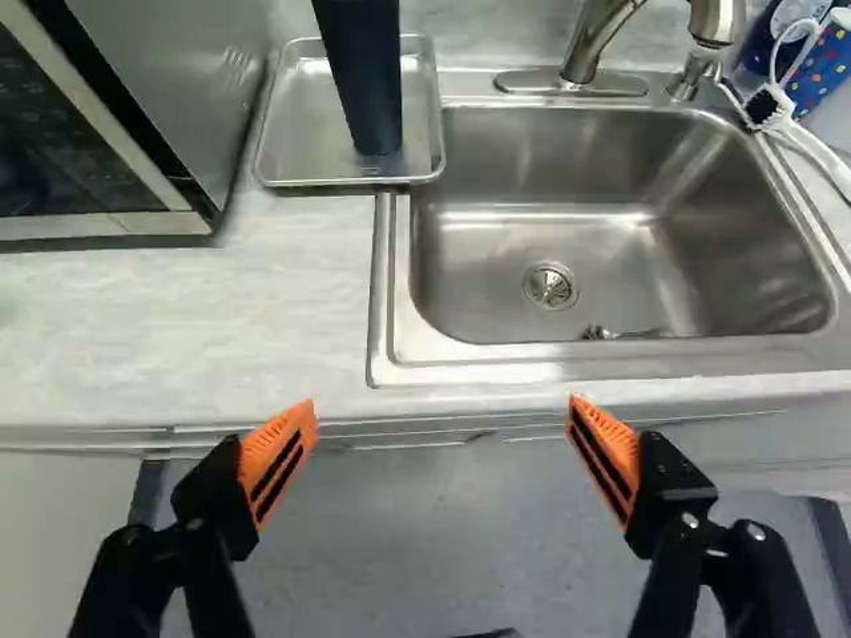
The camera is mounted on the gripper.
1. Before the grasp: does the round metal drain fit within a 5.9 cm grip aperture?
no
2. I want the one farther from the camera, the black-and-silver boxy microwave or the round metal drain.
the round metal drain
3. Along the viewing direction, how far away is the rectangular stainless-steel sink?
63.7 cm
